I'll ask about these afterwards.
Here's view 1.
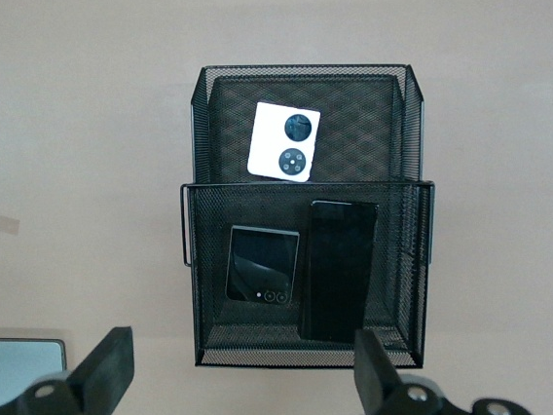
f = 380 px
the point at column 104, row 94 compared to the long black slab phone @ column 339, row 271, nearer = the long black slab phone @ column 339, row 271
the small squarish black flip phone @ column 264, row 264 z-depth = 0.402 m
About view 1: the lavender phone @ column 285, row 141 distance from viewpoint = 0.438 m
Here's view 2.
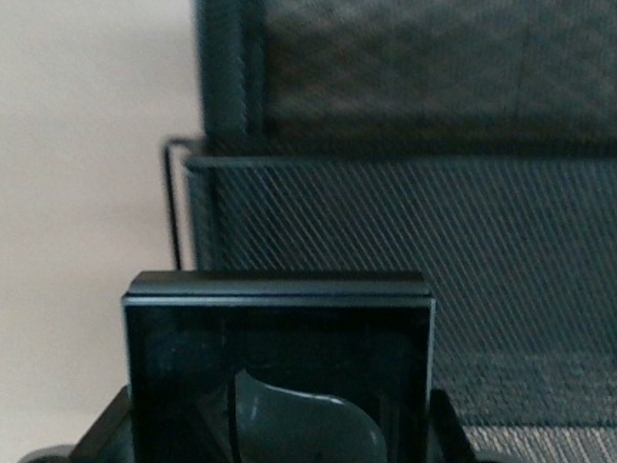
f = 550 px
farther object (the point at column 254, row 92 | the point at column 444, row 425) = the point at column 254, row 92
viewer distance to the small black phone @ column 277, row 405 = 0.141 m
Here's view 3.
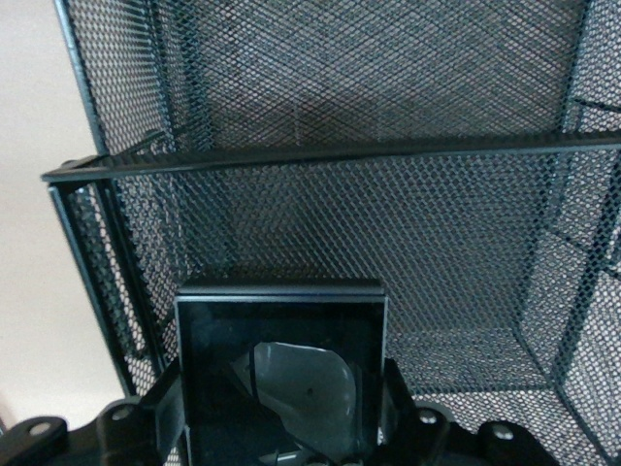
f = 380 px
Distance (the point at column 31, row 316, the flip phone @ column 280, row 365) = 0.285 m
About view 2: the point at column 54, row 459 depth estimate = 0.119 m
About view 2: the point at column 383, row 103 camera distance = 0.305 m
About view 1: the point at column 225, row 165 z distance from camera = 0.525 m
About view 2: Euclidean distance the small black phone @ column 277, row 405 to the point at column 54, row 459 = 0.051 m
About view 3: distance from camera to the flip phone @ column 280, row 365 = 0.143 m
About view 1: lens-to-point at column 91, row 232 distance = 0.545 m
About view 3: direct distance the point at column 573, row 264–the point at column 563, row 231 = 0.024 m
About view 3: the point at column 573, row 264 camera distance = 0.241 m
